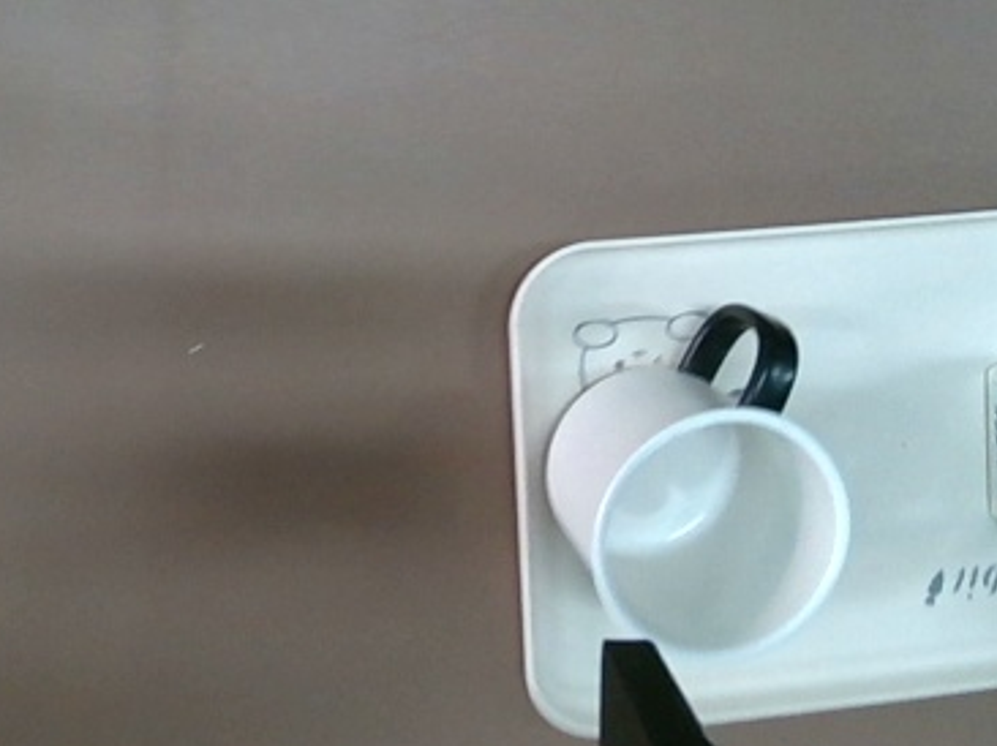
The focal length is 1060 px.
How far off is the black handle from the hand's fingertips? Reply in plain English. From the fingertips, the distance to the black handle comes to 28.1 centimeters.
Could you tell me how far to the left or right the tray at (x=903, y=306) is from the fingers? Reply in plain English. Measured left/right from the fingertips, the tray at (x=903, y=306) sits 24.2 centimeters to the right.
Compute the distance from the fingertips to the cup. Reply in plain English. The separation between the fingertips and the cup measures 33.4 centimeters.
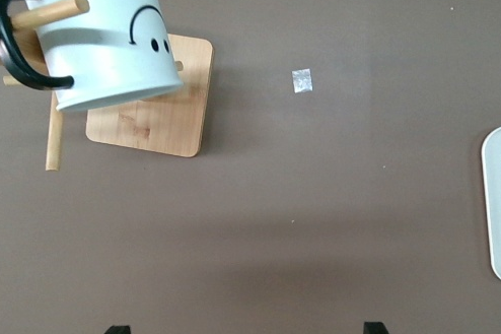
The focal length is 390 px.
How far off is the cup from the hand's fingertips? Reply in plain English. From the fingertips, the distance to the cup comes to 19.0 centimeters.
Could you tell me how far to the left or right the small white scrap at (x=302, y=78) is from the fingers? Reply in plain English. Measured left/right from the fingertips, the small white scrap at (x=302, y=78) sits 4.7 centimeters to the right.
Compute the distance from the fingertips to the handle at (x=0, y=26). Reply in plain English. The separation between the fingertips and the handle at (x=0, y=26) measures 21.2 centimeters.
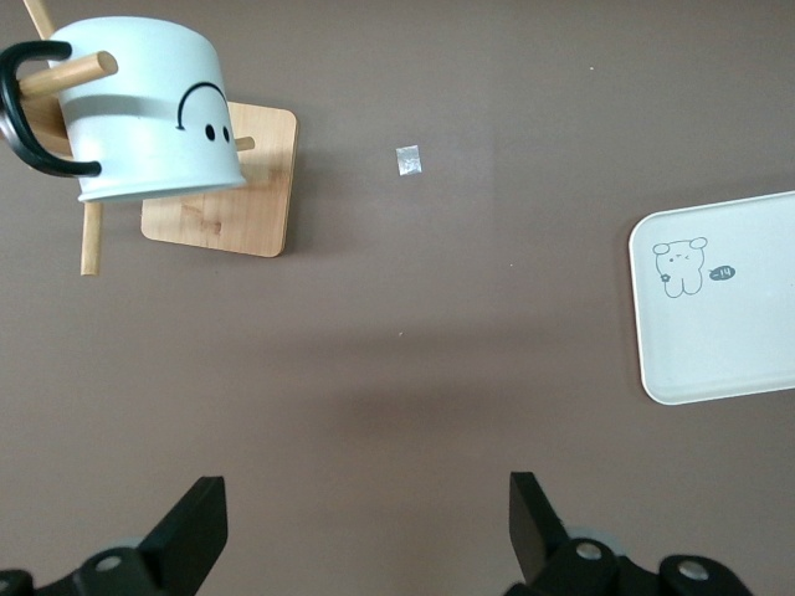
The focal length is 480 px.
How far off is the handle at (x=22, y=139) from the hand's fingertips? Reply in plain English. From the fingertips, the distance to the handle at (x=22, y=139) comes to 21.0 centimeters.
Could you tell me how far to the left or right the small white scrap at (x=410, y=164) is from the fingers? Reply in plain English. Measured left/right from the fingertips, the small white scrap at (x=410, y=164) sits 1.9 centimeters to the right.
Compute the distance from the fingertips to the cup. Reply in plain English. The separation between the fingertips and the cup measures 20.7 centimeters.
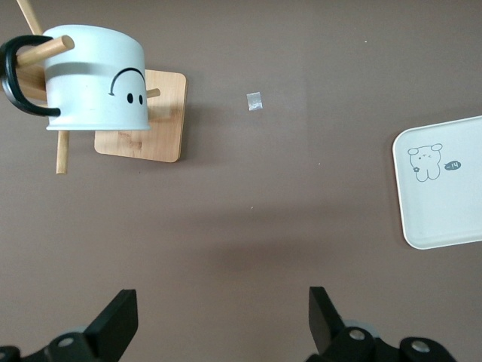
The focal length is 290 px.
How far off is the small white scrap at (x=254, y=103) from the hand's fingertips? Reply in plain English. From the fingertips, the distance to the small white scrap at (x=254, y=103) comes to 41.3 centimeters.
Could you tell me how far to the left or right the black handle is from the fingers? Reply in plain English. Measured left/right from the fingertips, the black handle sits 15.3 centimeters to the left.
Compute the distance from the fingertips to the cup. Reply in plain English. The separation between the fingertips and the cup measures 19.0 centimeters.
